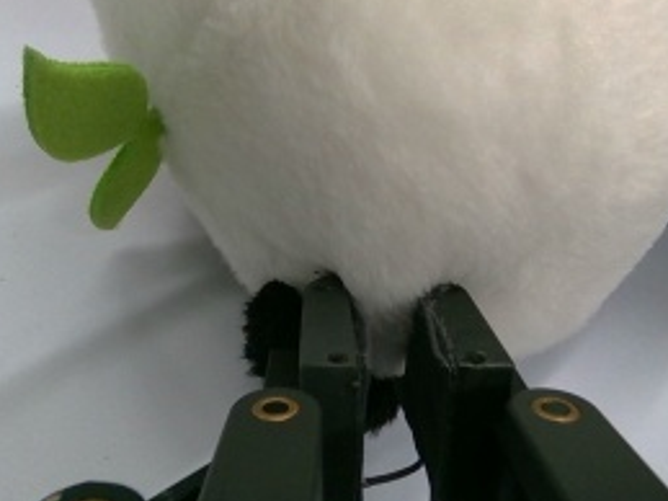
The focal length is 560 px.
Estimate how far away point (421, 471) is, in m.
0.140
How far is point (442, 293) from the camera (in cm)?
9.7
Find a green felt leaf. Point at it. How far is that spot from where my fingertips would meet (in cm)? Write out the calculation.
Where the fingertips would meet: pixel (383, 323), depth: about 11.2 cm
Green felt leaf: pixel (88, 120), depth: about 8.6 cm
Ahead = object depth - fingertip depth = 8.6 - 11.2 = -2.6 cm
Right of the fingertips: about -4.8 cm
Down from the fingertips: about -3.3 cm
Total distance = sqrt(ahead^2 + right^2 + down^2) = sqrt((-2.6)^2 + (-4.8)^2 + (-3.3)^2) = 6.4 cm
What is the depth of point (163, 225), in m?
0.148
